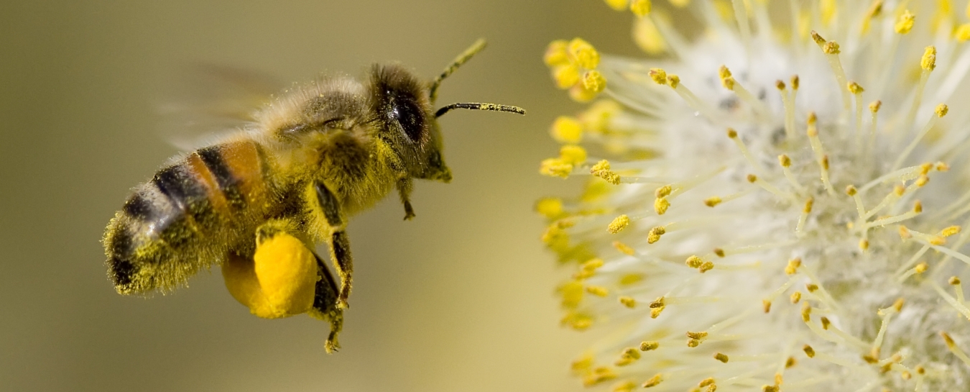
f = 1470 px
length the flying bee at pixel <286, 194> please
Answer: 0.015 meters
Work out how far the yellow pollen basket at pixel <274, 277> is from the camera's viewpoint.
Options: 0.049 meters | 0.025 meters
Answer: 0.049 meters
